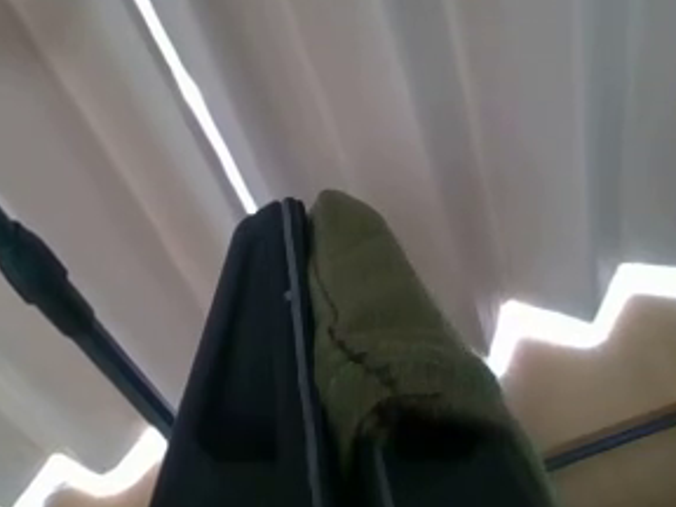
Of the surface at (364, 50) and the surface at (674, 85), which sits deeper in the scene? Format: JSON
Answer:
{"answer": "surface at (674, 85)"}
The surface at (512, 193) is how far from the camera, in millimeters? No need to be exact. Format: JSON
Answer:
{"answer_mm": 947}
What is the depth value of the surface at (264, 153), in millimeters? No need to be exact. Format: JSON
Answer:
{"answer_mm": 797}
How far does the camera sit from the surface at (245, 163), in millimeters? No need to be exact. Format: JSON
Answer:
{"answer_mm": 796}
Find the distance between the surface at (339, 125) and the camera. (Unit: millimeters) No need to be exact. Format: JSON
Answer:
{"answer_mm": 806}
